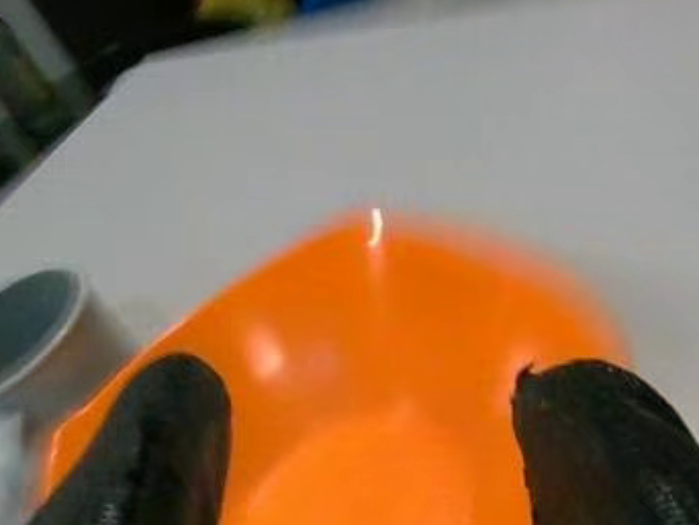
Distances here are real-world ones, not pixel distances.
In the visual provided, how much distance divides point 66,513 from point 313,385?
0.257m

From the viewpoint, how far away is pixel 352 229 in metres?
0.323

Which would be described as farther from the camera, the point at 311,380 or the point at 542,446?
the point at 311,380

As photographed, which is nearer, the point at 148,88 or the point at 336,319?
the point at 336,319

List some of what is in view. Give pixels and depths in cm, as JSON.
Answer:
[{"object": "bowl", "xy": [354, 487], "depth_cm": 29.8}]

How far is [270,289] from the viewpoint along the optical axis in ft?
1.069

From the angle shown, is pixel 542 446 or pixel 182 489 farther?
pixel 542 446

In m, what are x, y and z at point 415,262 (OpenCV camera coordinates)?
(0.024, 0.001, 0.306)

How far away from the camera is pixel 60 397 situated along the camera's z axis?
316mm

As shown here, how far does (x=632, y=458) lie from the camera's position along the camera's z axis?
7.1cm

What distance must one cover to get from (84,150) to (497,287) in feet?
1.867

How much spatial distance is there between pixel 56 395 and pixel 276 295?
0.094m

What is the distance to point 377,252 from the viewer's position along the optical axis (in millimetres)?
317

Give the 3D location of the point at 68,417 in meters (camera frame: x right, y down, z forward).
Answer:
(-0.109, 0.061, 0.315)

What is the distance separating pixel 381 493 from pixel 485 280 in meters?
0.083

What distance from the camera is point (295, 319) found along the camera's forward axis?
1.059ft

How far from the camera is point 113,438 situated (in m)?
0.074

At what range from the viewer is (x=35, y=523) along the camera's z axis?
0.063 m
